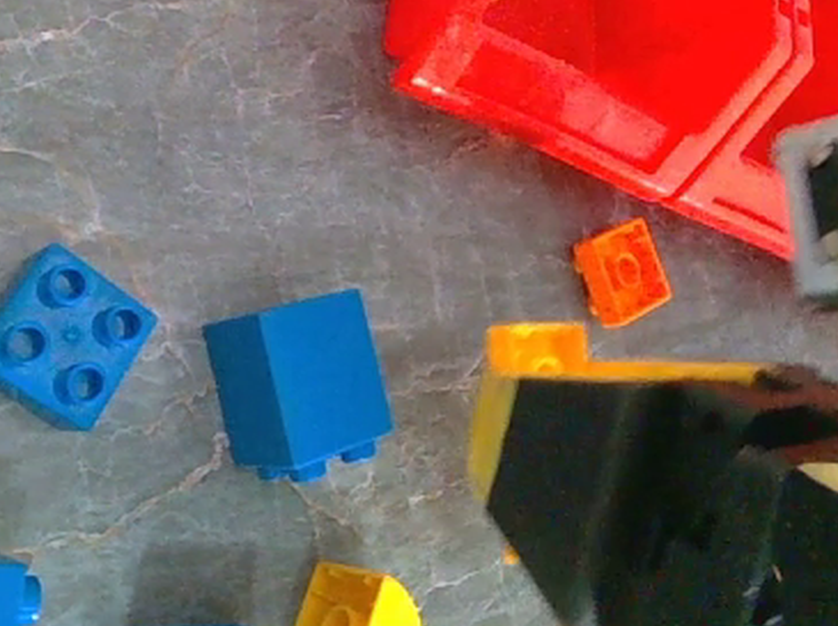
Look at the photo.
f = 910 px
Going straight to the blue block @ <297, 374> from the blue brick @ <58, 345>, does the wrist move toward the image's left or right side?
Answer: right
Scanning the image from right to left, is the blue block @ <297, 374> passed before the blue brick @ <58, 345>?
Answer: yes
